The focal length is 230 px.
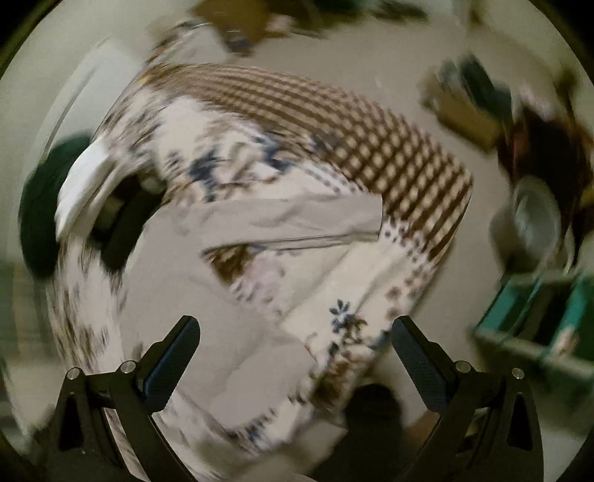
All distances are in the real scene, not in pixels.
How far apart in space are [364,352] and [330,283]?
0.104 meters

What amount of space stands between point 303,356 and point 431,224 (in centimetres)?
25.0

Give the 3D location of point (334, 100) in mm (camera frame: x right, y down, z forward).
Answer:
(69, -256, 339)

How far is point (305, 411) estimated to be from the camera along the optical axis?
0.269m

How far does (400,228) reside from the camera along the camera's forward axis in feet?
0.925

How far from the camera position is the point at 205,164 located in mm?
384

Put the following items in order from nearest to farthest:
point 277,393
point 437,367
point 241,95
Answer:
point 437,367 → point 277,393 → point 241,95

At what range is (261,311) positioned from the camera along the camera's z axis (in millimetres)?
311

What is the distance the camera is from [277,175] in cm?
33.8

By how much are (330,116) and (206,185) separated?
0.243 meters

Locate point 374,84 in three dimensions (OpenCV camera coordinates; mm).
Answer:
(355, -727, 792)

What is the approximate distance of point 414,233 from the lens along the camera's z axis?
276 millimetres

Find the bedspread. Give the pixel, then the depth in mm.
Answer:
[371, 156], 305 mm

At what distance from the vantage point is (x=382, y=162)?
29.9 cm

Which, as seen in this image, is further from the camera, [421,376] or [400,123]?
[400,123]

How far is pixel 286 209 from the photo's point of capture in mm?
323

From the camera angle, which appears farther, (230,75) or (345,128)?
(230,75)

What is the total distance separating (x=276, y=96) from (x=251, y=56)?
124.0 cm

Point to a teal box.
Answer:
[538,322]
